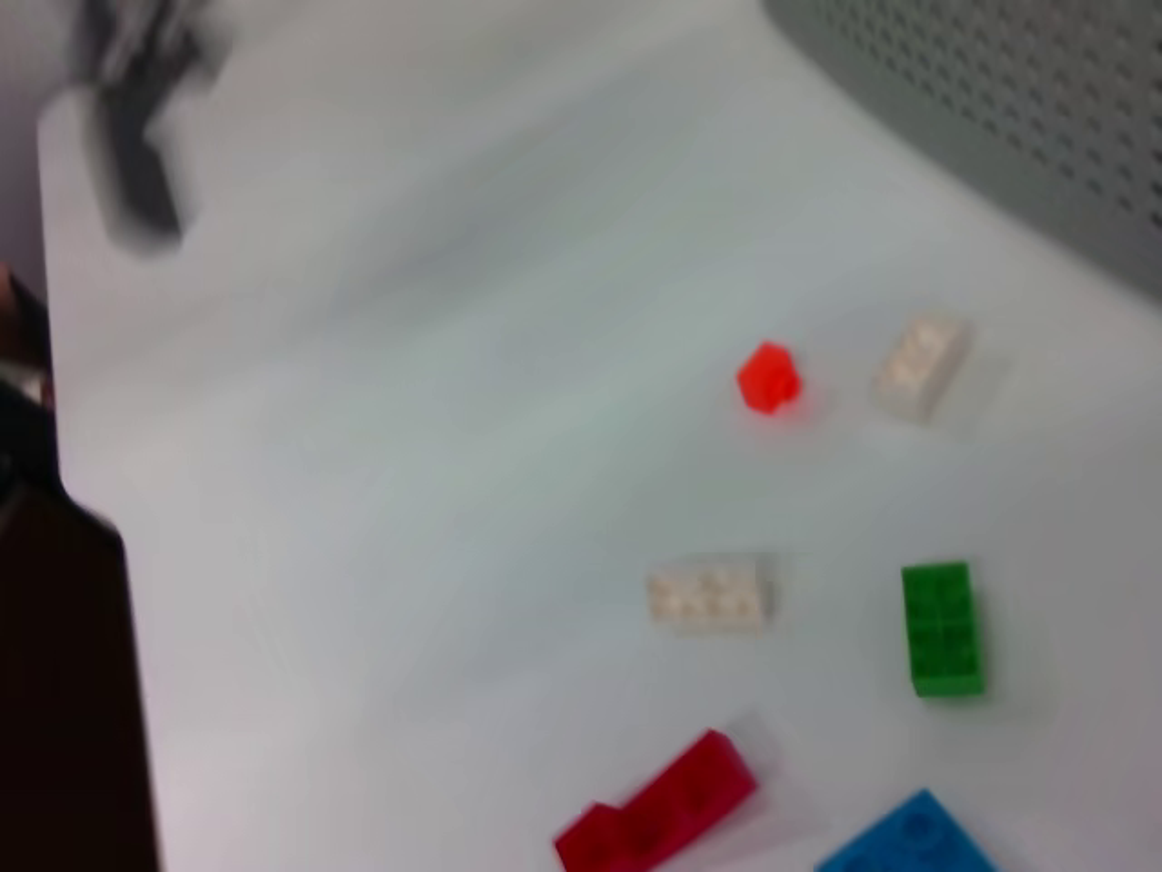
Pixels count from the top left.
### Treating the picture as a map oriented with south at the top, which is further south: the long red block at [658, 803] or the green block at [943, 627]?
The green block.

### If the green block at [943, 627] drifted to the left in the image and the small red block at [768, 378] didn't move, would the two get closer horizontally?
Yes.

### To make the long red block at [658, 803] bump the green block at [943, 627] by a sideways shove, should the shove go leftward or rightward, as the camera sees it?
Rightward.

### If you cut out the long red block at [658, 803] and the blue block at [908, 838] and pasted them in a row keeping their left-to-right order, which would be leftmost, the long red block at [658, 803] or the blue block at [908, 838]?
The long red block.

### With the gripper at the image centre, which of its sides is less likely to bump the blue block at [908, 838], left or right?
Left.

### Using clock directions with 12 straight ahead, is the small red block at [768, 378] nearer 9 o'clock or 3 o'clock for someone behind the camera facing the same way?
3 o'clock.

